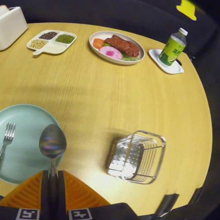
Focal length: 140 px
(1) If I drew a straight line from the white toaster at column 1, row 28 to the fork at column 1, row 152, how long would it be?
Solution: 48.6 cm
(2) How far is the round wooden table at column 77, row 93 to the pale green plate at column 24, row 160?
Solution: 23.4 cm
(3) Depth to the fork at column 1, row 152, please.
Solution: 22.4 cm
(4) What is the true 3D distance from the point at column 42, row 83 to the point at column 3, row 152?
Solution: 23.9 cm
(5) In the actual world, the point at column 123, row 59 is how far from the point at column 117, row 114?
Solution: 22.3 cm
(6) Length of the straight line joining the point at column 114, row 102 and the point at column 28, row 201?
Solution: 32.2 cm
